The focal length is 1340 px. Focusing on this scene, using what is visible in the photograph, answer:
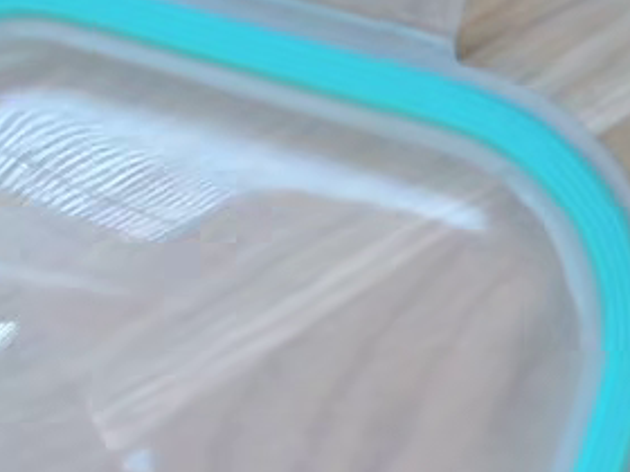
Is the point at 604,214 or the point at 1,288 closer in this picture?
the point at 604,214

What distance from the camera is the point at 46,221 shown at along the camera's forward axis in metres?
0.20

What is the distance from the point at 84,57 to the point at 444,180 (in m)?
0.06

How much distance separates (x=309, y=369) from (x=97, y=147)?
4.6 cm

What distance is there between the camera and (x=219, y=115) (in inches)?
7.66

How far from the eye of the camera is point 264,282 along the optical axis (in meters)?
0.19

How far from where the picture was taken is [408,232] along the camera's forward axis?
0.19m

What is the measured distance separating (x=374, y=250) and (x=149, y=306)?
3.4 cm

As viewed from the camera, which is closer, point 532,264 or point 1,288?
point 532,264

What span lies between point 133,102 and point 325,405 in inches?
2.08

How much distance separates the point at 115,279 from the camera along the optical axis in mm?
197

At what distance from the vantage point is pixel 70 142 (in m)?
0.20

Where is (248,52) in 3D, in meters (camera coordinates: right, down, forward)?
(-0.009, -0.026, 0.192)

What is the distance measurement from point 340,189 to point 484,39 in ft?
0.09

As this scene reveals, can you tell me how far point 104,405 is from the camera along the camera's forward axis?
196 mm

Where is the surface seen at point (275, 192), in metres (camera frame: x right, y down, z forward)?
(-0.006, -0.006, 0.192)

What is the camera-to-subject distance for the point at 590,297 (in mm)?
175

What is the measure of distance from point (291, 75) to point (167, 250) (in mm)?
31

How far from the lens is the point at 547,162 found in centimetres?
17.5

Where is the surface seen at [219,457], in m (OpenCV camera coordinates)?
(-0.014, 0.032, 0.191)
